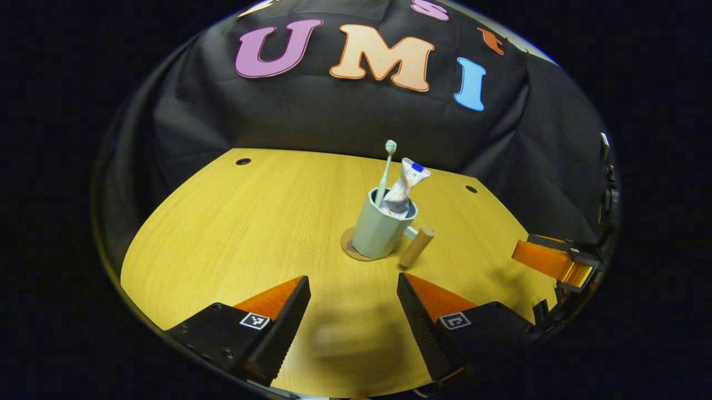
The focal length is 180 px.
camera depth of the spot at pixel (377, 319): 16.4 centimetres.
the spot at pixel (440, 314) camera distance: 7.3 centimetres.
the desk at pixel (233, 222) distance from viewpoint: 26.0 centimetres.
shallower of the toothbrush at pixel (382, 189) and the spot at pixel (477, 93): The toothbrush at pixel (382, 189).
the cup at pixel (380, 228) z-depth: 20.6 centimetres.
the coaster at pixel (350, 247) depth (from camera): 25.6 centimetres.
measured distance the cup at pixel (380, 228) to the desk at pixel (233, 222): 25.0 centimetres.
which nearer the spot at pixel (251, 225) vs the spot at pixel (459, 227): The spot at pixel (251, 225).
